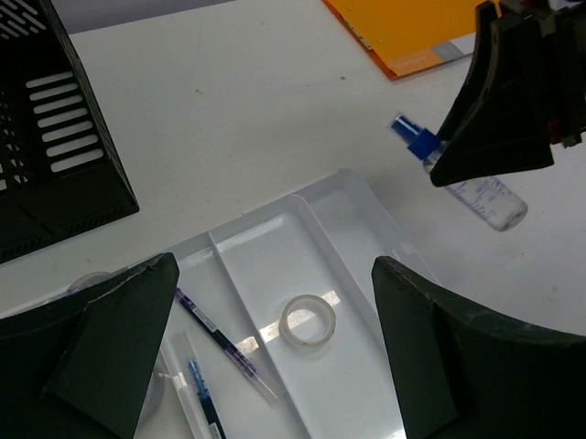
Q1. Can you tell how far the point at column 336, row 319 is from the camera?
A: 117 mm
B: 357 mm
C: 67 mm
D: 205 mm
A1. B: 357 mm

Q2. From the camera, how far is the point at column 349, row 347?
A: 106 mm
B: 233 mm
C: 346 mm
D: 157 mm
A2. C: 346 mm

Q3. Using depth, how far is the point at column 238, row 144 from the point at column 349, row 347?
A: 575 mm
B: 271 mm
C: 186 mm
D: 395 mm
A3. B: 271 mm

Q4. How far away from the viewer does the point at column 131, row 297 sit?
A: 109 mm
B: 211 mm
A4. A: 109 mm

